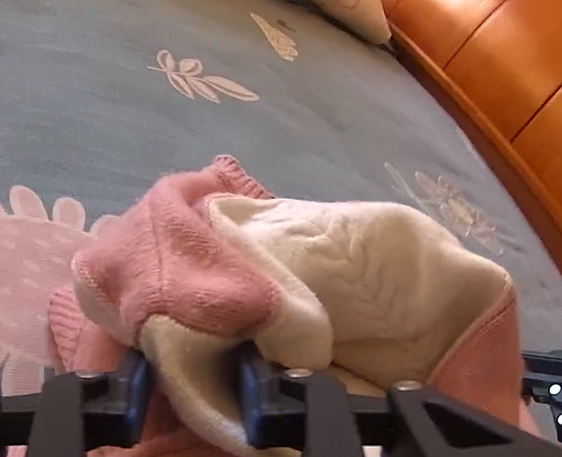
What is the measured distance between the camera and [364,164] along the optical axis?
561 mm

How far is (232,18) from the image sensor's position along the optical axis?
66.8cm

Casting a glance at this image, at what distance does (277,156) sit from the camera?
44.9 centimetres

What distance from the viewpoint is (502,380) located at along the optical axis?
0.538 ft

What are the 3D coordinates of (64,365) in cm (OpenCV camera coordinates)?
(-9.1, 5.9, 19.4)

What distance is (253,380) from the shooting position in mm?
109

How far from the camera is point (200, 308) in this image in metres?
0.126

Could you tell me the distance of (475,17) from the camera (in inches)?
41.49

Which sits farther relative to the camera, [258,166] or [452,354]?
[258,166]

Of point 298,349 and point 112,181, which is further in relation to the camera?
point 112,181

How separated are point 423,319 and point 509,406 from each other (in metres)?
0.048

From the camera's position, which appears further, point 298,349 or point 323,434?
point 298,349

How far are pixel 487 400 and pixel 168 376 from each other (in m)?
0.113

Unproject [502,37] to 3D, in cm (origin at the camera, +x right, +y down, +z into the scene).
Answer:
(51.5, -42.3, 99.7)

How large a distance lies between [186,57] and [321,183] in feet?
0.622

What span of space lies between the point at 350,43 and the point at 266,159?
0.664 metres

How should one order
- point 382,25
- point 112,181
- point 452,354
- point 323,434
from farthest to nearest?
point 382,25 > point 112,181 > point 452,354 > point 323,434

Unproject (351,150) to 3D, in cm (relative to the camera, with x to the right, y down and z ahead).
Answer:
(8.2, -8.9, 56.6)

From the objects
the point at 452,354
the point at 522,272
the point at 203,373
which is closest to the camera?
the point at 203,373

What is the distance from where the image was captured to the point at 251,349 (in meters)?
0.128

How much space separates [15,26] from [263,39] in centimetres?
38.4

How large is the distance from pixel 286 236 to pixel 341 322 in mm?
35

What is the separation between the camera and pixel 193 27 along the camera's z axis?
1.848ft
